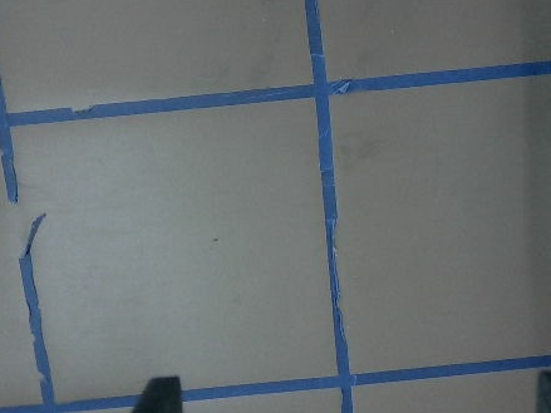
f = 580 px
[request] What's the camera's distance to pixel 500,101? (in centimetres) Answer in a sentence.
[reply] Its depth is about 43.7 centimeters.
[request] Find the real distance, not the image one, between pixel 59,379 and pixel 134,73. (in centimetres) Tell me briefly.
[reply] Roughly 26.1 centimeters.
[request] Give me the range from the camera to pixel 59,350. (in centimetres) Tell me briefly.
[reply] Estimated at 49.7 centimeters.
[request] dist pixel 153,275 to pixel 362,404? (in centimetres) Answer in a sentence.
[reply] My estimate is 20.4 centimeters.
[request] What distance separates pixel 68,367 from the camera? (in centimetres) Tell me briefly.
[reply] 50.0 centimeters.
